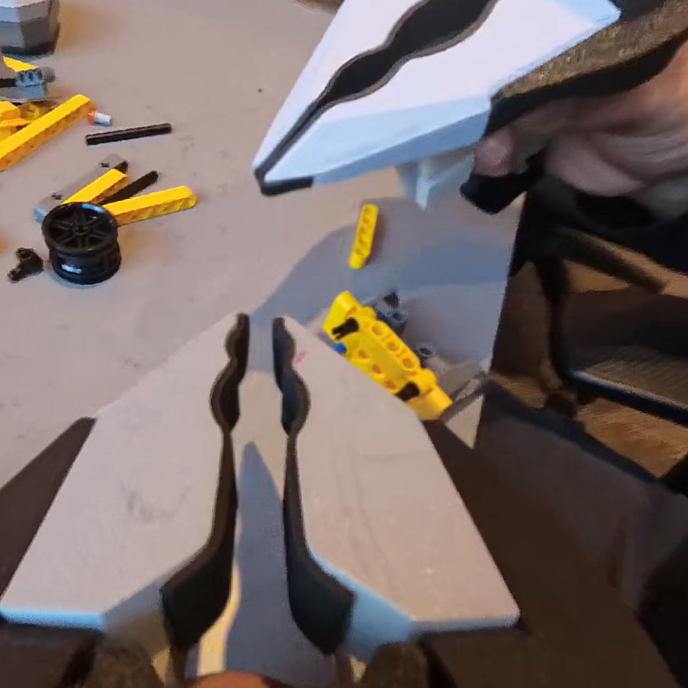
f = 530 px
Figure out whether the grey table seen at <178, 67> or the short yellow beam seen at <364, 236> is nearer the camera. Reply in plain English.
It looks like the short yellow beam is nearer.

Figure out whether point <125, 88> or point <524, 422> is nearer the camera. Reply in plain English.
It looks like point <125, 88> is nearer.

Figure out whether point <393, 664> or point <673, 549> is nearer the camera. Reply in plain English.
It looks like point <393, 664> is nearer.

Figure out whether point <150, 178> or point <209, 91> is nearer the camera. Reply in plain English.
It looks like point <150, 178> is nearer.

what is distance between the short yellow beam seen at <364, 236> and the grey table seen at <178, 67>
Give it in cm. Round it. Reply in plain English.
18 centimetres or so.

